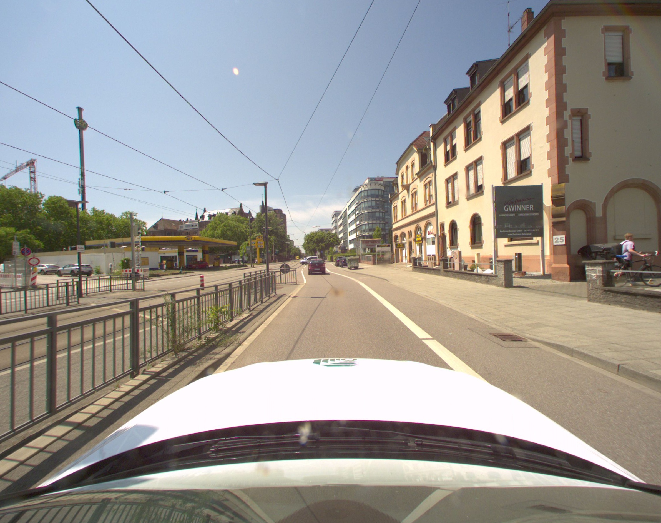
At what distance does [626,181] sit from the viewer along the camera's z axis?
11.3 m

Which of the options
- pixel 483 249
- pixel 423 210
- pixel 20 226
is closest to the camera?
pixel 483 249

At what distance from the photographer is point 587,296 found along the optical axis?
23.1 feet

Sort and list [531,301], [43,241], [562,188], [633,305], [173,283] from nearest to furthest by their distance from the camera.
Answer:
[633,305] < [531,301] < [562,188] < [173,283] < [43,241]

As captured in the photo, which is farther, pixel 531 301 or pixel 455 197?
pixel 455 197

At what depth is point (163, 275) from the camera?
3196cm

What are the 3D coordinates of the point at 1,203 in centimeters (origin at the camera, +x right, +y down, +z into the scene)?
(-6892, -1201, 5645)

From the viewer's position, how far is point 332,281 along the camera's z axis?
16.6m

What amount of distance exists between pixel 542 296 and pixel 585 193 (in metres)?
6.87

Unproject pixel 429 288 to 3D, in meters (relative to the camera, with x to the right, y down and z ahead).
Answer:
(4.39, 1.17, 11.87)

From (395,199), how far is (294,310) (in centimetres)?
3245

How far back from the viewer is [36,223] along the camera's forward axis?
197 ft

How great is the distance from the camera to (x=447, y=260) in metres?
19.1

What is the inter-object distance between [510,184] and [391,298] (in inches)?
402

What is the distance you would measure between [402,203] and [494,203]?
75.8 feet

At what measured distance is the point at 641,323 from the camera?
15.9 ft

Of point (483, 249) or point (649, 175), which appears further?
point (483, 249)

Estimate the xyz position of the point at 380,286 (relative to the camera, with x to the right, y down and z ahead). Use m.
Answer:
(2.47, 1.22, 13.43)

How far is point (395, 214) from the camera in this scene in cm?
3720

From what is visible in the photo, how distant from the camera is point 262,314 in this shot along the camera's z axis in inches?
278

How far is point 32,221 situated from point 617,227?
90681 mm

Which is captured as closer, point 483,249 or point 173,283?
point 483,249

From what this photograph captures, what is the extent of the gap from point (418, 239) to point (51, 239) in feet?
266
